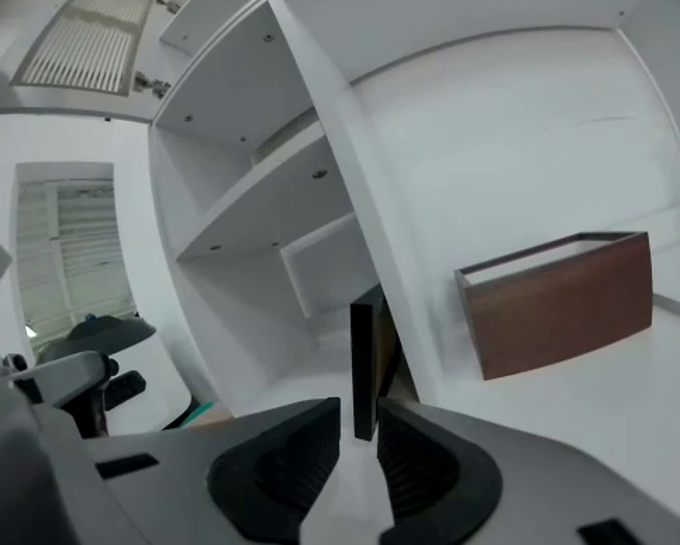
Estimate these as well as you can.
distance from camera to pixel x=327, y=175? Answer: 21.0 centimeters
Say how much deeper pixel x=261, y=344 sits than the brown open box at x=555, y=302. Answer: 20.3 centimeters
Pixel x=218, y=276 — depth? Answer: 30.9 centimeters
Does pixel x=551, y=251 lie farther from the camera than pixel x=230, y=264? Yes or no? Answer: no
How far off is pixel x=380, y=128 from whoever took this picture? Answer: 35.2 centimeters
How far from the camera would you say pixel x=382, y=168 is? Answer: 24.2 centimeters
